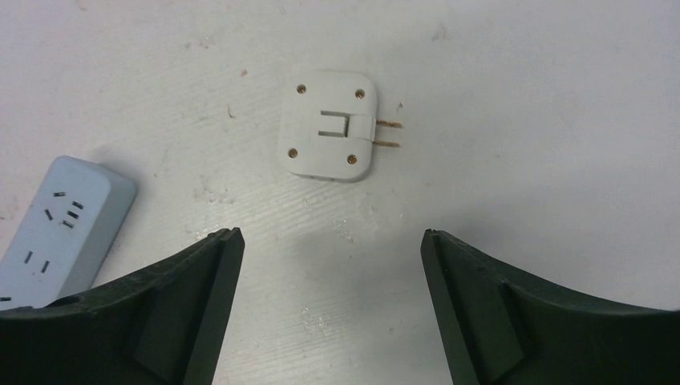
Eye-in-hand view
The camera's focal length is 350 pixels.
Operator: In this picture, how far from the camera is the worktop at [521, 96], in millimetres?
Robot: 216 mm.
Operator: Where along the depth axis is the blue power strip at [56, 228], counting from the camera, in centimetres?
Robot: 20.8 cm.
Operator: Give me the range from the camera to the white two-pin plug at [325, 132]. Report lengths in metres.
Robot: 0.210 m.
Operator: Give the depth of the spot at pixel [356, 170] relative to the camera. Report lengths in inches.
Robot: 8.1 in.
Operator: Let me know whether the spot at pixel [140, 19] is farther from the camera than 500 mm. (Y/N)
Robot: N.
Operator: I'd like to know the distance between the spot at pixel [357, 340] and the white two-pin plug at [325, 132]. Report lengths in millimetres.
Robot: 129 mm.
